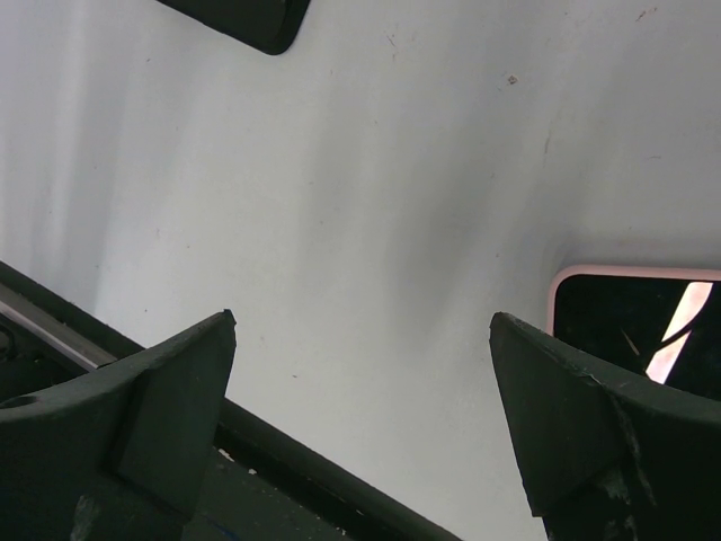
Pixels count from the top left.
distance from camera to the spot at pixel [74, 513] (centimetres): 7.2
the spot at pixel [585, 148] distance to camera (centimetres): 20.8
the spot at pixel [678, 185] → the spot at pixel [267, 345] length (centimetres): 25.0
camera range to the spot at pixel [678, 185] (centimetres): 19.4
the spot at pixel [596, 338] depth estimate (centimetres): 20.7
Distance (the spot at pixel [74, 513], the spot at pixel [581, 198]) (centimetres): 21.9
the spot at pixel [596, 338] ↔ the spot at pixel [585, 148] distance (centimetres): 9.1
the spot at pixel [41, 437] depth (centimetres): 6.3
